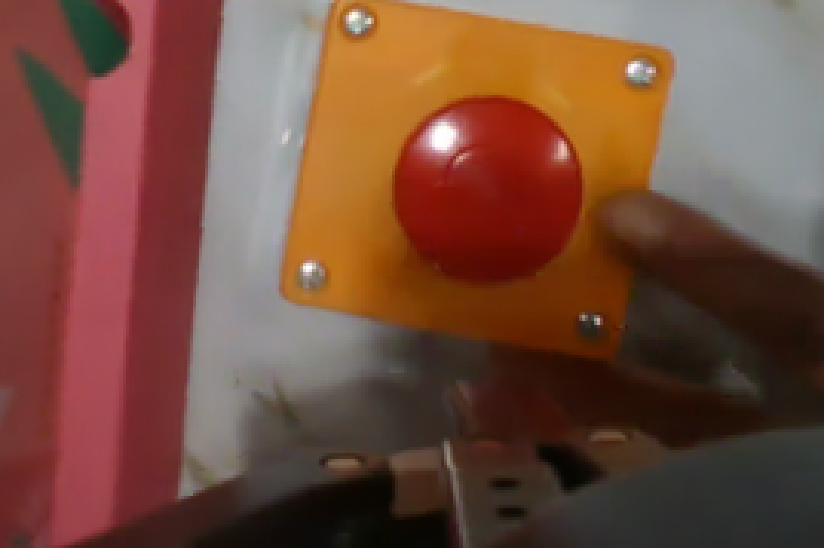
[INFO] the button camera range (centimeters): 35.7
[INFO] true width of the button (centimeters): 4.8
